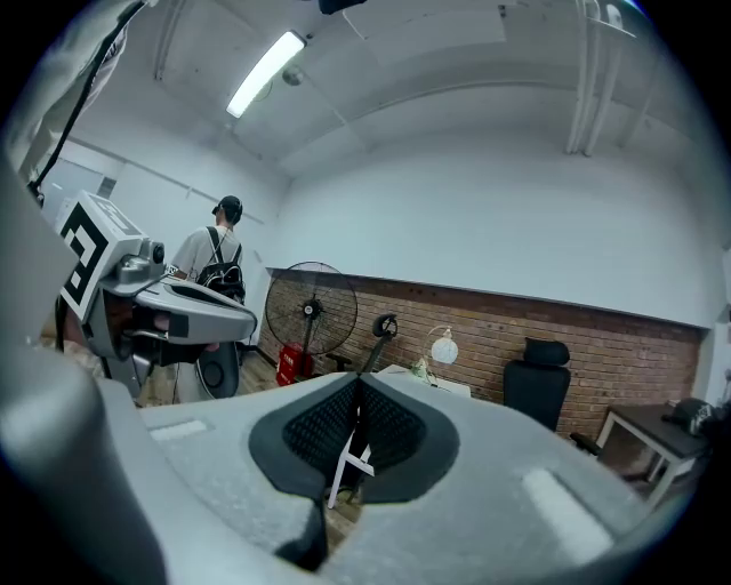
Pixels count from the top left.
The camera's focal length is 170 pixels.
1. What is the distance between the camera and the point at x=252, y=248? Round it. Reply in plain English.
As far as I can tell, the point at x=252, y=248 is 8 feet from the camera.
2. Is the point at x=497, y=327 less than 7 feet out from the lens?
Yes.
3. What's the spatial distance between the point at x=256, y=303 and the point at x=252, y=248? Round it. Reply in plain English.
The point at x=256, y=303 and the point at x=252, y=248 sit about 3 feet from each other.
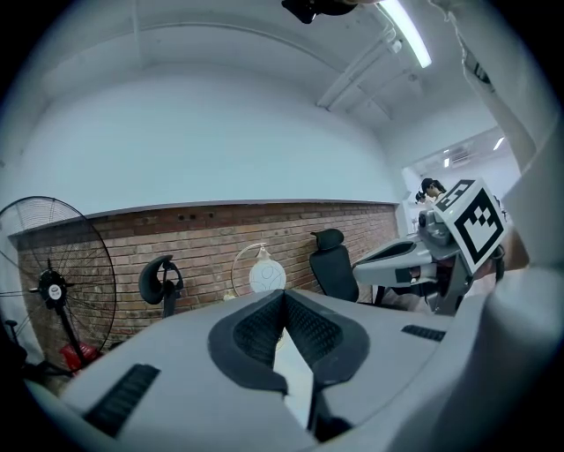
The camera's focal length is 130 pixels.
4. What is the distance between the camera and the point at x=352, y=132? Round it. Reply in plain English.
As far as I can tell, the point at x=352, y=132 is 5 feet from the camera.
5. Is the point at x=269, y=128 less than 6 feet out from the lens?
Yes.
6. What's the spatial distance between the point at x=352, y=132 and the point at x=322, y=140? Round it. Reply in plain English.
The point at x=352, y=132 and the point at x=322, y=140 sit about 3 feet from each other.
